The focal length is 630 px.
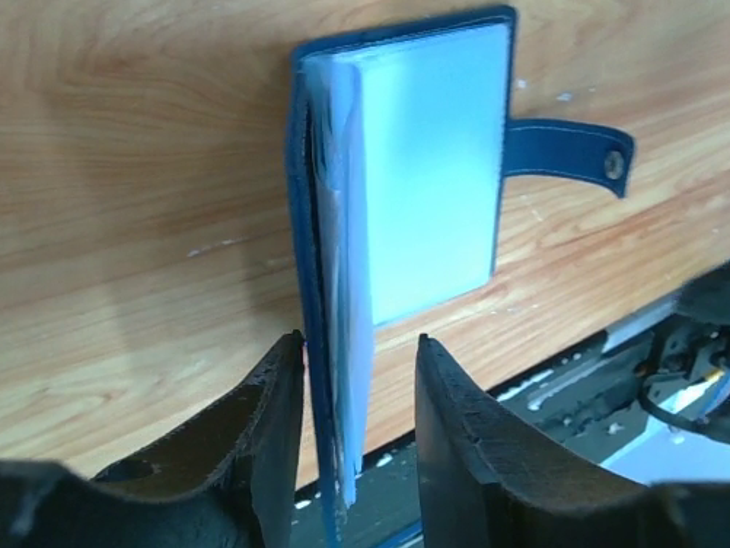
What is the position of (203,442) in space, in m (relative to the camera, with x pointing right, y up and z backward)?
(-0.022, -0.023, -0.085)

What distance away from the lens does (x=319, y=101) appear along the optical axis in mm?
159

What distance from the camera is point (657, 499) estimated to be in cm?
3.4

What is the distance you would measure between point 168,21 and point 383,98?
0.213ft

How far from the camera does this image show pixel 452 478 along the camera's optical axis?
0.082 meters

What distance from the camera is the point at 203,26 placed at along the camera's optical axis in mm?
149

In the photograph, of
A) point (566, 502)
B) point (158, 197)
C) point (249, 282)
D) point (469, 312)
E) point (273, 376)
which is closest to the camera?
point (566, 502)

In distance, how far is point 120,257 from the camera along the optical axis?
0.164 m

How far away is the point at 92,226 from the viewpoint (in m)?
0.155

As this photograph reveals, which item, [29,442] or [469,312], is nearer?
[29,442]

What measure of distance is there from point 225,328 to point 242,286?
0.048ft

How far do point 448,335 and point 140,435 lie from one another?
126mm

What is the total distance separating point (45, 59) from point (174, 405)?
10.7cm

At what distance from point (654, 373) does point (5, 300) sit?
370mm

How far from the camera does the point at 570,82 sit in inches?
9.21

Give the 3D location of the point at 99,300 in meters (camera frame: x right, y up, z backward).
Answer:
(-0.070, -0.007, -0.166)

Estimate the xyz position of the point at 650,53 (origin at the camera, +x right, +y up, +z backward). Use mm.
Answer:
(116, 90, -255)

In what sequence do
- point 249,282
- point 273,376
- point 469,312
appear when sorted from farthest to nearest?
1. point 469,312
2. point 249,282
3. point 273,376

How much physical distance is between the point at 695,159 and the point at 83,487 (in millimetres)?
343

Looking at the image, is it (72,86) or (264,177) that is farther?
(264,177)

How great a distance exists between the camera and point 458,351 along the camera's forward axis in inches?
10.70

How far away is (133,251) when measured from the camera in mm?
165

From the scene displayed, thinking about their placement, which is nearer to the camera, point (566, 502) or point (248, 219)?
point (566, 502)
